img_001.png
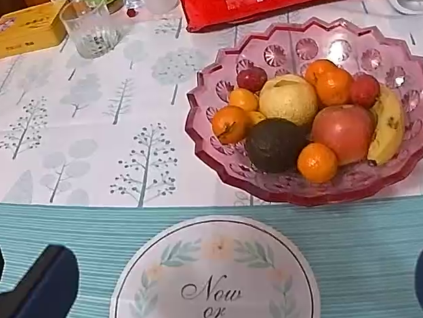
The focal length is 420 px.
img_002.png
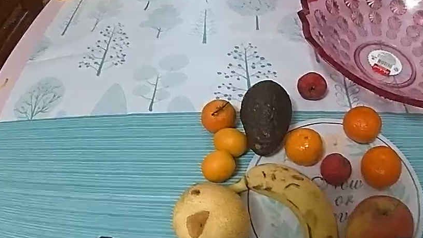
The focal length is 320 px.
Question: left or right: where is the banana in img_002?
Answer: Right

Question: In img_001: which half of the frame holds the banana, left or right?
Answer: Right

